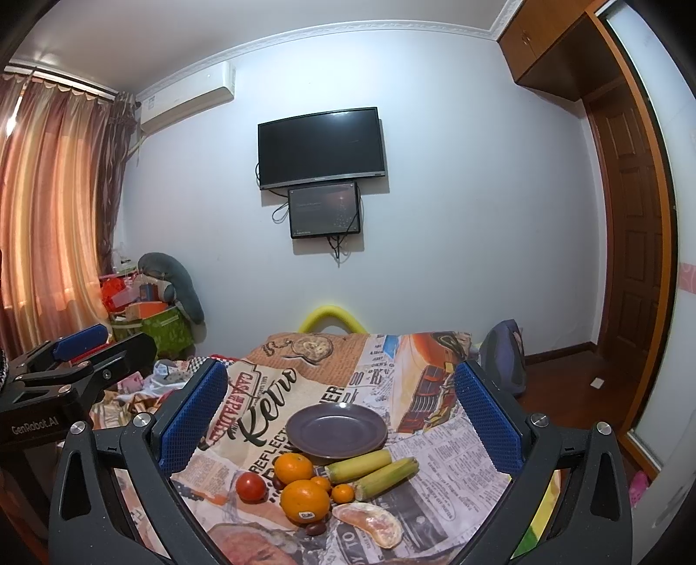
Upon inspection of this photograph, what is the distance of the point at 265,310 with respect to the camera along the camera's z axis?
5.442 ft

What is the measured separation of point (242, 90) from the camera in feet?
4.633

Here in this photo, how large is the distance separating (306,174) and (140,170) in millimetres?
1483

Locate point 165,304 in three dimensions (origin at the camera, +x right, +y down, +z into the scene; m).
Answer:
(-1.150, 0.107, 1.512)

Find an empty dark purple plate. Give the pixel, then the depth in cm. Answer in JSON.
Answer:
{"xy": [336, 429], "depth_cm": 48.9}

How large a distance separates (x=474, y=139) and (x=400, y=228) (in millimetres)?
777

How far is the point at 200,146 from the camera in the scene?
151.5 centimetres

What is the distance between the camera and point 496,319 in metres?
1.513

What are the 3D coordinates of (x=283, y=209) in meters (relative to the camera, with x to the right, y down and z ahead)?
(-0.338, -0.470, 1.540)

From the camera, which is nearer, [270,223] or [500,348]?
[500,348]

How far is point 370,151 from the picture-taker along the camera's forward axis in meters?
1.362

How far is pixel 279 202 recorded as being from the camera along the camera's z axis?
1.534 meters

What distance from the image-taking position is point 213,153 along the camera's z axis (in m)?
1.517

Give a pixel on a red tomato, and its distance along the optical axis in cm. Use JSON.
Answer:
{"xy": [251, 486], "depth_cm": 30.1}

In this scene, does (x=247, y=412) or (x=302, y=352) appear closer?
(x=247, y=412)

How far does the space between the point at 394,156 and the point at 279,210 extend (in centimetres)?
75.4

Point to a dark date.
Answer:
(316,528)

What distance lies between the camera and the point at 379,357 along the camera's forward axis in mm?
755

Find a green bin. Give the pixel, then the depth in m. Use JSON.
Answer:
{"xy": [161, 330], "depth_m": 1.397}

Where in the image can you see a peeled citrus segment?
(371, 524)

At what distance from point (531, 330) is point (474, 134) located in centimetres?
135.6
